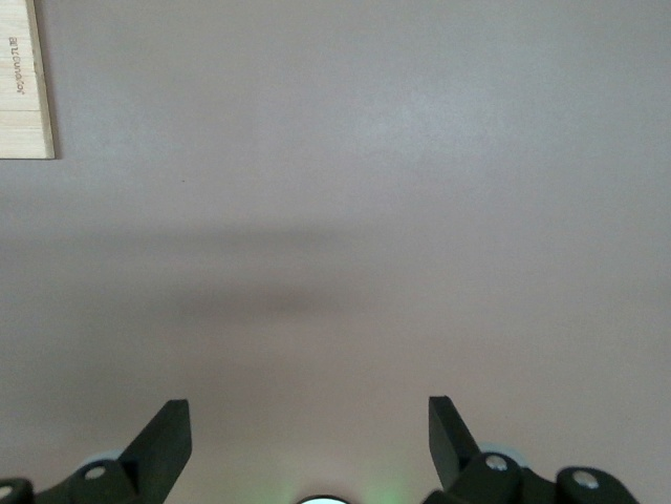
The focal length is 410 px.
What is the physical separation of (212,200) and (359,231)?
216mm

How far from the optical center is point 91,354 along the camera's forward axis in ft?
2.113

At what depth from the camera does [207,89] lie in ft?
1.809

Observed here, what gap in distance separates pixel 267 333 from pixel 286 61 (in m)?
0.389

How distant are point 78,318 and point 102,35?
41.6cm

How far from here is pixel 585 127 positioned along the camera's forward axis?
540mm

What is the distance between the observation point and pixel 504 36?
1.708ft

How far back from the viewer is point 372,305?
60.6 centimetres

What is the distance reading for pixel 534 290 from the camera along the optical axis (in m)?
0.590

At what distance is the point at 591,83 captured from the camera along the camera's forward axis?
0.528 metres

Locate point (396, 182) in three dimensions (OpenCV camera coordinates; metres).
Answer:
(0.082, -0.100, 0.566)

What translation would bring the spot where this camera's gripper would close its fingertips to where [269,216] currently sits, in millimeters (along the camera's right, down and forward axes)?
(-87, -113, 420)

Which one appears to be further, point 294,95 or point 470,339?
point 470,339

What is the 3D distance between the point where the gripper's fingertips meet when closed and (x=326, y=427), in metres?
0.536

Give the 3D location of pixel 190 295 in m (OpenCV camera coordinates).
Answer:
(-0.224, 0.064, 0.615)

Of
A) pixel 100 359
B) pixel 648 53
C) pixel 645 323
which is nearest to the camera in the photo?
pixel 648 53

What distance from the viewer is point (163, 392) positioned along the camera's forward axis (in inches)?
25.67

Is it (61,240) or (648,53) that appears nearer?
(648,53)

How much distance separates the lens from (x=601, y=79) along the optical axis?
526mm

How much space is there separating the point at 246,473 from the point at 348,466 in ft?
0.564

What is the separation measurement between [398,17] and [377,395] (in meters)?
0.541

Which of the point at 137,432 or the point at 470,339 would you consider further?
the point at 137,432

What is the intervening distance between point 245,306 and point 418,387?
0.296 m

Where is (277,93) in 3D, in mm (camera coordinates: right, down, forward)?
(-82, -216, 549)

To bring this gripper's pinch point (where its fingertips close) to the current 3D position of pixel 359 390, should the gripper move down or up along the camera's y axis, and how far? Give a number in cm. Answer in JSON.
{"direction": "down", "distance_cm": 15.4}

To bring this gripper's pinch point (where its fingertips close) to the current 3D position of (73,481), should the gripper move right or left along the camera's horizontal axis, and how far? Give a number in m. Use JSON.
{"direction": "left", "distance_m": 0.054}

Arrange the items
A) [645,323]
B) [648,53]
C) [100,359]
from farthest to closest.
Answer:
[100,359]
[645,323]
[648,53]
